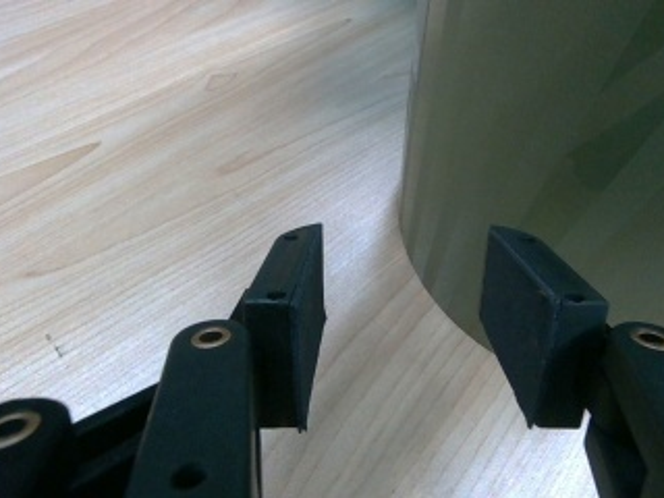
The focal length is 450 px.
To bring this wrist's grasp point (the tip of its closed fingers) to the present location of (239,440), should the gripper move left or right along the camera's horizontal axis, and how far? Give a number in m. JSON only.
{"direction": "left", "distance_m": 0.029}

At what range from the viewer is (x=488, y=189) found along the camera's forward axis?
12.1 centimetres

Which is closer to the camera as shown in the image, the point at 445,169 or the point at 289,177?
the point at 445,169

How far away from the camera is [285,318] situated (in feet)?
0.25

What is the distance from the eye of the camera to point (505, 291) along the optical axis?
0.300 ft

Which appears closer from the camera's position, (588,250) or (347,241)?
(588,250)

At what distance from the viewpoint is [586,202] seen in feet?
0.35

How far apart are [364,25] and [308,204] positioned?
6.01 inches

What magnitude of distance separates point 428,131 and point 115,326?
0.456 ft

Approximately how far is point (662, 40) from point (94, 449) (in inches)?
4.50

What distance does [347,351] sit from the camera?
17.7cm

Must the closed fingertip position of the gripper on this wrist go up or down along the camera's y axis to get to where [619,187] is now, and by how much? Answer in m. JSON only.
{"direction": "up", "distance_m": 0.021}

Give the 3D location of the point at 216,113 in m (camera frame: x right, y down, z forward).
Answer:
(-0.061, -0.073, 0.245)

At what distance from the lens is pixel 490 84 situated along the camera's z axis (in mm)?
107

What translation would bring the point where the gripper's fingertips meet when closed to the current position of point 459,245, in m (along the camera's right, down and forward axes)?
(0.026, -0.008, 0.041)

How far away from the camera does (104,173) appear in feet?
0.72

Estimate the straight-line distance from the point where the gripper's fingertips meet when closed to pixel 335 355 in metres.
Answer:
0.08

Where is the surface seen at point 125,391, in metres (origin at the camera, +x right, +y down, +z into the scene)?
(-0.075, 0.052, 0.168)

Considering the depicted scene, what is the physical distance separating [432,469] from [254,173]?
0.15 metres

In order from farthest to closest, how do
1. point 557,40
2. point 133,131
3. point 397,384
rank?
point 133,131, point 397,384, point 557,40

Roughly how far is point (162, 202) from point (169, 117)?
5.7 cm

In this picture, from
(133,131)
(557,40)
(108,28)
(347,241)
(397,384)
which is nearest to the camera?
(557,40)

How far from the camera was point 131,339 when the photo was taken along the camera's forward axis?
0.18 m

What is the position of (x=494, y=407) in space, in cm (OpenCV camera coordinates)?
(6.2, 6.1, 16.7)

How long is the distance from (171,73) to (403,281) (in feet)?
0.59

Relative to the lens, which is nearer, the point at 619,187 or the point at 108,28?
the point at 619,187

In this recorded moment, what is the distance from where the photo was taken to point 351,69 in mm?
271
